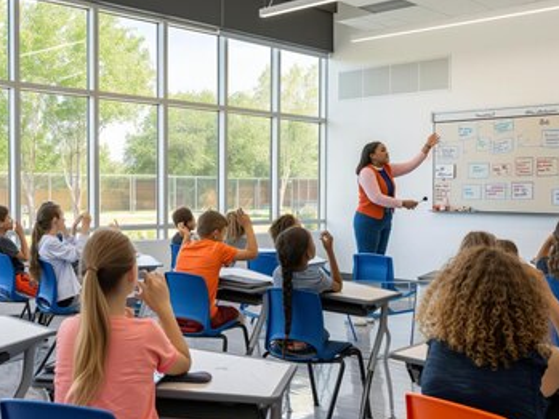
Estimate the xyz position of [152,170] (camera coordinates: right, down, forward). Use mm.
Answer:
(-1409, -439, 7700)

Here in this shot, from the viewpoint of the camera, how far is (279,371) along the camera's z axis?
2265 mm

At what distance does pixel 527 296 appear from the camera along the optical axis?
1768 millimetres

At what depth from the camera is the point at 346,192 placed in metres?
9.27

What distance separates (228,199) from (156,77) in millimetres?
1737

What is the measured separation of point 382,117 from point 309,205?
5.22 ft

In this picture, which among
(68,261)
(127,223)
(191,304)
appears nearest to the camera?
(191,304)

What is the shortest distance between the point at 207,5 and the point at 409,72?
263 cm

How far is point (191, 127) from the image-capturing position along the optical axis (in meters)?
8.00

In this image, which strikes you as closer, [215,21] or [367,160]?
[367,160]

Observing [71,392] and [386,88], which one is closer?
[71,392]

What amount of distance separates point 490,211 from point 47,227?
4894 millimetres

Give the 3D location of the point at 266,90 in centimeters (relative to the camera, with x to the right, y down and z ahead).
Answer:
(-16, -153, 877)

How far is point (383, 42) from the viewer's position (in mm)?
8790

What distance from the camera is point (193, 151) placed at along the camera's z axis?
26.4ft

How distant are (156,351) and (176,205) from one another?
603cm

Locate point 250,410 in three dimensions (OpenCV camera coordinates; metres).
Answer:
(-0.09, 0.62, 2.12)

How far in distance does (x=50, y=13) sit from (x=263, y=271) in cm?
342

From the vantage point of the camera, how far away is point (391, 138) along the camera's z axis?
28.7ft

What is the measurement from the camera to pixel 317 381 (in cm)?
456

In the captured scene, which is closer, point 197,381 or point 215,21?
point 197,381

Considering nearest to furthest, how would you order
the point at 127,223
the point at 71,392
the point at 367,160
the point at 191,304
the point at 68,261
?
the point at 71,392, the point at 191,304, the point at 68,261, the point at 367,160, the point at 127,223

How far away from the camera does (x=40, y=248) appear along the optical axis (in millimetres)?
4902
